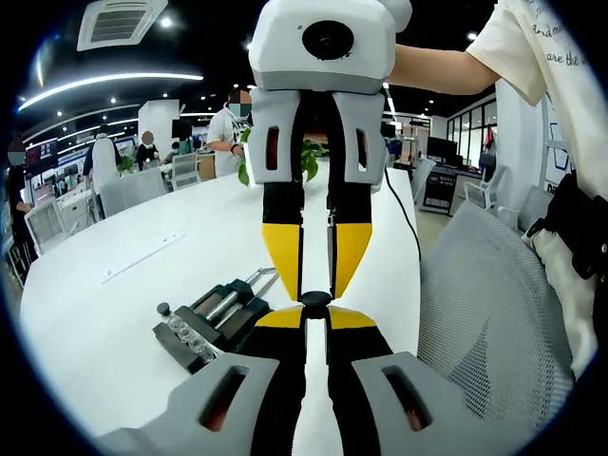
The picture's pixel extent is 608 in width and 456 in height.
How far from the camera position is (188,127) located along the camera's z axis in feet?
9.854

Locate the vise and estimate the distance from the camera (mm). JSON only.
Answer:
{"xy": [213, 318], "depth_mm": 207}

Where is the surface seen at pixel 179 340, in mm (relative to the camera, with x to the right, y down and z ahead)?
(-148, 135, 158)

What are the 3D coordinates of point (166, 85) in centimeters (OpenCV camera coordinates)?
(-350.5, -323.9, 306.7)

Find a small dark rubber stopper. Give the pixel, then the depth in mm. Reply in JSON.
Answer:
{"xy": [314, 300], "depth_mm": 113}

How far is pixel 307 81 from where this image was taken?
9.4 centimetres

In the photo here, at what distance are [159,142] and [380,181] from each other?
543.8 cm

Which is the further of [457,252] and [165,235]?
[165,235]

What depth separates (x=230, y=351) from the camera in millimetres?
190

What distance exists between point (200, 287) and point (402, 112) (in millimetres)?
6534

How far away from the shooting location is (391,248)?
17.23 inches

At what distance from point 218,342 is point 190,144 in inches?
154.13

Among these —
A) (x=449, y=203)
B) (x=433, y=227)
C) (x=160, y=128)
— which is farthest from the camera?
(x=160, y=128)

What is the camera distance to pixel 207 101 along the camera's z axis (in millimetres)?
4502

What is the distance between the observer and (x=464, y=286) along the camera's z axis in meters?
0.226

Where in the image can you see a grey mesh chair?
(484, 314)

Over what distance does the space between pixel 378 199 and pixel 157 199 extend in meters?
1.097

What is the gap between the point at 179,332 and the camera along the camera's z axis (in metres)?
0.163

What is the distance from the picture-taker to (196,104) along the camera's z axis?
14.152 feet

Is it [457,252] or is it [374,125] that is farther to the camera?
[457,252]
